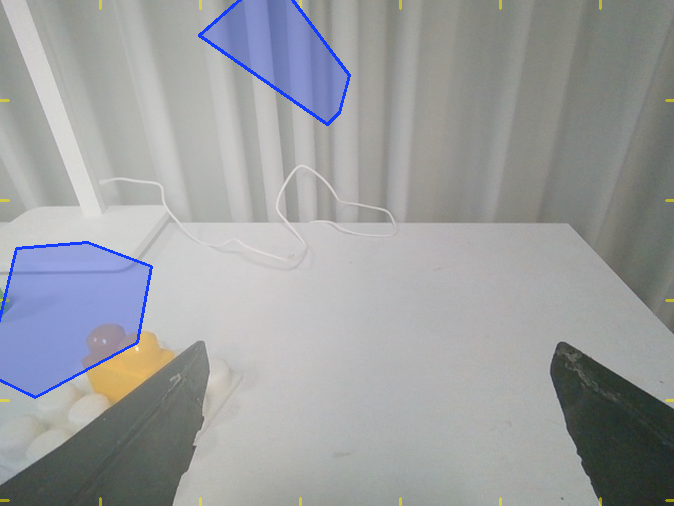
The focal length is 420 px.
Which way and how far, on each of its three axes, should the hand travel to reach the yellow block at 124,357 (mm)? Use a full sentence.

To bring the fingertips to the yellow block at 124,357, the gripper must move 153mm left, 131mm down and 135mm forward.

